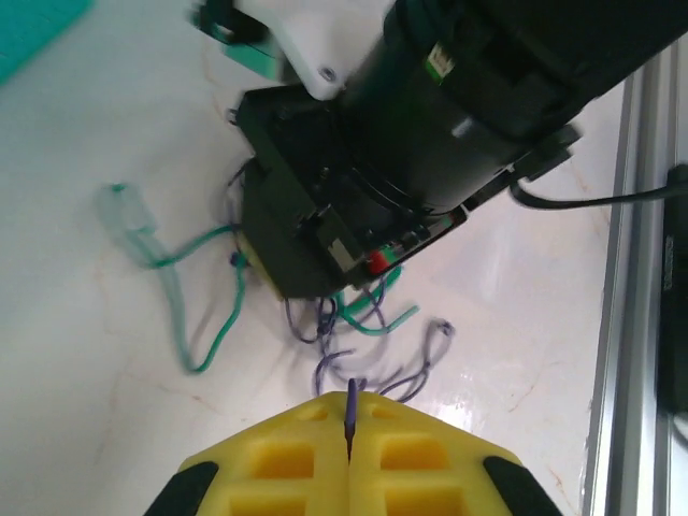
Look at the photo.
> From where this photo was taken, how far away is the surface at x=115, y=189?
About 8.6 in
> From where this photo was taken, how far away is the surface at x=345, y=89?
About 5.2 in
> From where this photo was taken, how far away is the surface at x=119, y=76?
About 9.7 in
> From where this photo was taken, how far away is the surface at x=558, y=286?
About 10.2 in
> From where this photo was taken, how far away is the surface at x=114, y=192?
About 8.6 in
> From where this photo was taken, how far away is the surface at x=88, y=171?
About 8.6 in
